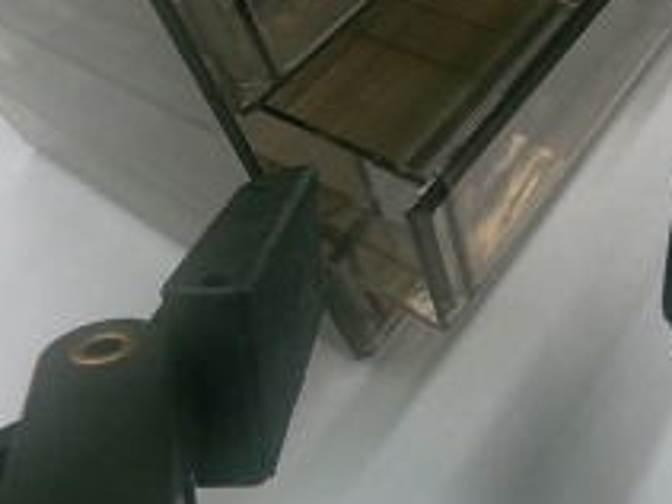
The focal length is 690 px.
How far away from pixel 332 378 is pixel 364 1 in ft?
0.264

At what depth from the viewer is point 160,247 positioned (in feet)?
0.608

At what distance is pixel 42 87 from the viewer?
148mm

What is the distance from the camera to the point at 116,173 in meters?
0.168

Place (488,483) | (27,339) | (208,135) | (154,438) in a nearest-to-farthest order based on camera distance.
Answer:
(154,438)
(208,135)
(488,483)
(27,339)

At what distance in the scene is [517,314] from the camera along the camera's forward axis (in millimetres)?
147

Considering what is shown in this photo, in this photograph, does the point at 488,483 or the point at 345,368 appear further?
the point at 345,368

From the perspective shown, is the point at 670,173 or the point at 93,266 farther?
the point at 93,266

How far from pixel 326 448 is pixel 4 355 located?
85mm

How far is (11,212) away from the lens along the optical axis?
0.682ft

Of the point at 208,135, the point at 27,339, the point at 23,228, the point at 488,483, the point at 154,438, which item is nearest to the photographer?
the point at 154,438

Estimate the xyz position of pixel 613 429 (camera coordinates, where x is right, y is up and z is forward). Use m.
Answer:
(0.053, -0.034, 0.127)

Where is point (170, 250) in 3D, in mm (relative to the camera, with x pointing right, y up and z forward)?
(-41, 1, 183)

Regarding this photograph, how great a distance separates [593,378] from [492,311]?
2.6 cm

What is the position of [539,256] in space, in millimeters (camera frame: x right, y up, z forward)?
(47, -1, 153)

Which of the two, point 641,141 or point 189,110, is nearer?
point 189,110

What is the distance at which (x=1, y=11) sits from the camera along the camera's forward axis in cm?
12.6

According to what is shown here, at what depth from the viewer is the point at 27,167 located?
0.218 meters

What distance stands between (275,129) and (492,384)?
0.247 ft

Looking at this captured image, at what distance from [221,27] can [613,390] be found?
0.099 m

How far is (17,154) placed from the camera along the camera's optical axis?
0.223 metres

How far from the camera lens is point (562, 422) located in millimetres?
131

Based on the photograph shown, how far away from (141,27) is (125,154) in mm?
59
